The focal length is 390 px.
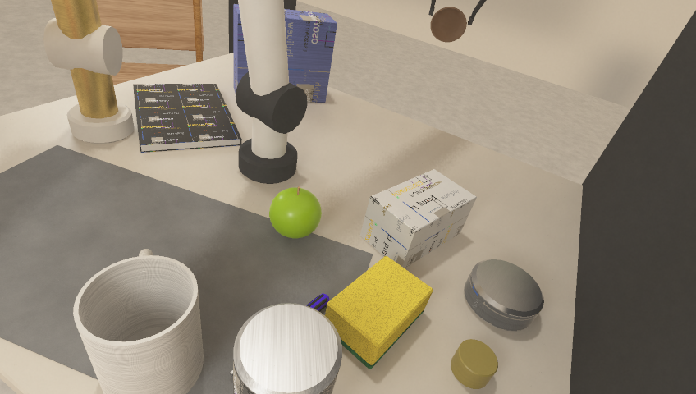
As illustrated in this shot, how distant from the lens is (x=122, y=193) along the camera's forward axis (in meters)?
0.517

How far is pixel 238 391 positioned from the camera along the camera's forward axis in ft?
0.858

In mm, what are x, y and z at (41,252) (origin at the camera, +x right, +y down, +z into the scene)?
(-329, 59, 423)

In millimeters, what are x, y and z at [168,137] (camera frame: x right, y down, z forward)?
(-281, -93, 617)

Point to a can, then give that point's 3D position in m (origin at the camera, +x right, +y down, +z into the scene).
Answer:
(503, 295), at (0.175, 0.111, 0.445)

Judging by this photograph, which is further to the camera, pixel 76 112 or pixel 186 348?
pixel 76 112

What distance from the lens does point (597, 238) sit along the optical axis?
1.763 ft

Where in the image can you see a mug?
(139,313)

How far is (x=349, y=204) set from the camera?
0.584 metres

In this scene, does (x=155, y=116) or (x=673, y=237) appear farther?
(x=155, y=116)

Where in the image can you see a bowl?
[448,24]

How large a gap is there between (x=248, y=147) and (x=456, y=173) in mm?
367

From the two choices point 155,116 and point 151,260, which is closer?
point 151,260

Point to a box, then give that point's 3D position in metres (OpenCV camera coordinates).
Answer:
[416, 217], at (0.083, 0.024, 0.475)

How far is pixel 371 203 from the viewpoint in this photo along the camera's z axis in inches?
19.52

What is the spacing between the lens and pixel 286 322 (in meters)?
0.281

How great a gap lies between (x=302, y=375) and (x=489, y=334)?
0.269 metres

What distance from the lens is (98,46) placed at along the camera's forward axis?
0.520 meters

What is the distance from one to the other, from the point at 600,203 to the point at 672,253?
11.21 inches

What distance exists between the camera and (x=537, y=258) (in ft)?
1.839

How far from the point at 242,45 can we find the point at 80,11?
0.891ft
